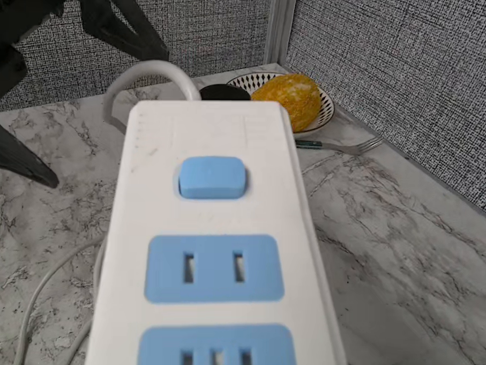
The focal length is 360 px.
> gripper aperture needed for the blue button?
13 mm
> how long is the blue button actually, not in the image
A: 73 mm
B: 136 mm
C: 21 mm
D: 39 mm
C
